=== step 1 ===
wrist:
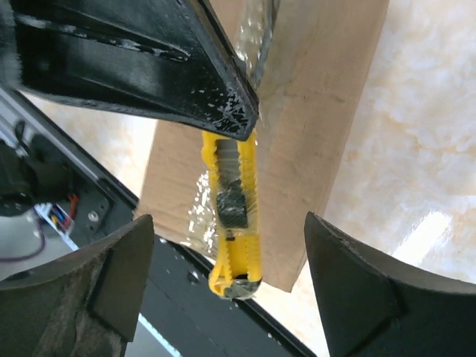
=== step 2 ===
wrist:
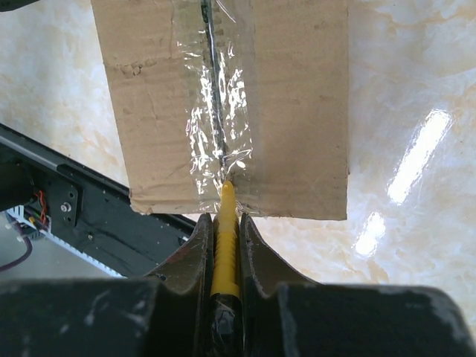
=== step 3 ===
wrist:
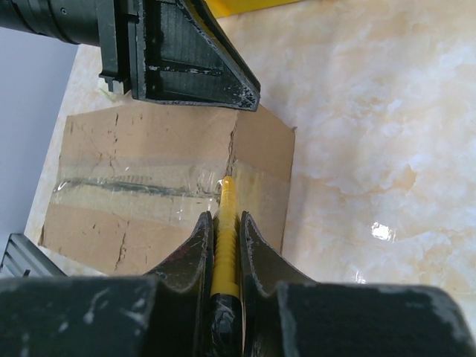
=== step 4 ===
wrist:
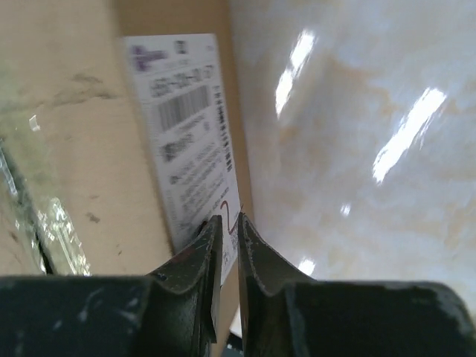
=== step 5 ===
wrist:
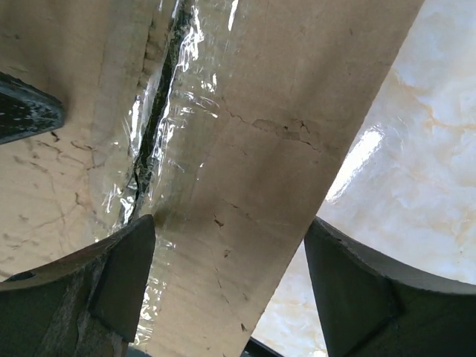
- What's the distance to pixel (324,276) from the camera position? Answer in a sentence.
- That's 11.3 cm.
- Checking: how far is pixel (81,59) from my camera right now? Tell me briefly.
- Somewhere near 12.2 cm.
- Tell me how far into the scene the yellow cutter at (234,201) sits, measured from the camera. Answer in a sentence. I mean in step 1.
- Its depth is about 14.0 cm.
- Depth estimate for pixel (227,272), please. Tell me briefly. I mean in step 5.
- Maybe 14.6 cm.
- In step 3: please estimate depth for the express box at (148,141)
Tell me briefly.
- Around 26.8 cm.
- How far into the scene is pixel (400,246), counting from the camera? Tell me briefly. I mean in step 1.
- Roughly 29.8 cm from the viewpoint.
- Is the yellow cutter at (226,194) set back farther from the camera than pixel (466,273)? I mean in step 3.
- No.
